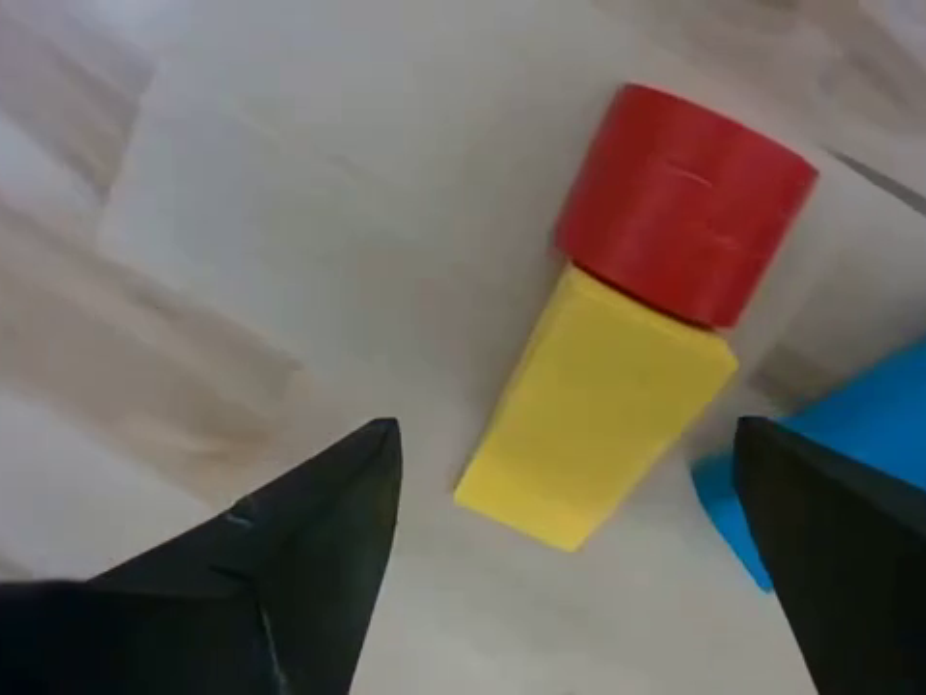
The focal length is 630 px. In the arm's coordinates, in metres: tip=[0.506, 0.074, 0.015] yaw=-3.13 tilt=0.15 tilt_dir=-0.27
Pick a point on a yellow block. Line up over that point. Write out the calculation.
Yellow block: pixel (589, 410)
Spot straight below the gripper: (586, 443)
Gap right in the picture ~ 0.001 m
Gap up in the picture ~ 0.007 m
Picture right, in the arm's axes = (cos(yaw), sin(yaw)) = (cos(-3.13), sin(-3.13)) = (-1.000, -0.012)
Picture up, in the arm's axes = (-sin(yaw), cos(yaw)) = (0.012, -1.000)
Move = gap right * picture right + gap up * picture up = 0.001 * (-1.000, -0.012) + 0.007 * (0.012, -1.000) = (-0.001, -0.007) m
Goal = tip + move = (0.506, 0.074) + (-0.001, -0.007) = (0.505, 0.067) m
Length of the move = sqrt((-0.001)**2 + (-0.007)**2) = 0.007 m
Lined up before the move (within 0.02 m)? 0.007 < 0.02, so yes
